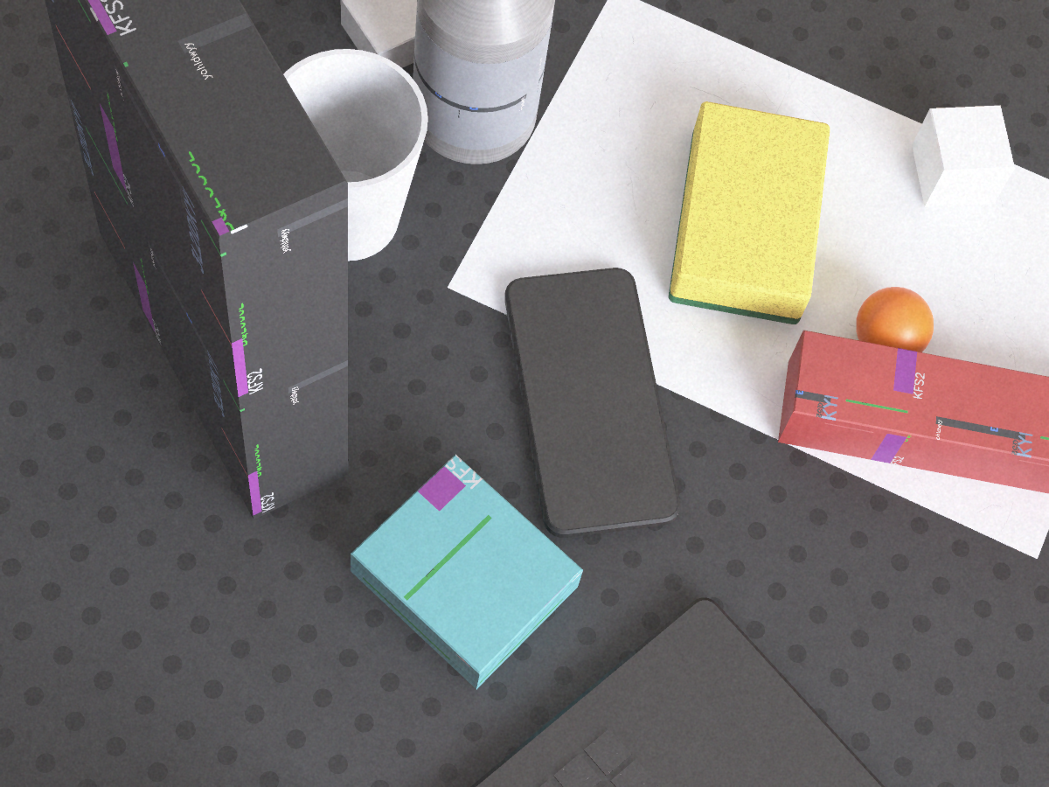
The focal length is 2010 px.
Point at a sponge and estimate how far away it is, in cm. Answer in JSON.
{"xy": [750, 213], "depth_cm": 104.7}
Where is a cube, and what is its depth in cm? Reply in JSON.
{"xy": [962, 156], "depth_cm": 106.3}
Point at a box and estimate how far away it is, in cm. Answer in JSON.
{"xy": [219, 226], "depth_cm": 72.7}
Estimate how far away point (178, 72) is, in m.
0.752
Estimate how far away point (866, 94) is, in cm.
112.1
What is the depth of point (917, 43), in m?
1.138
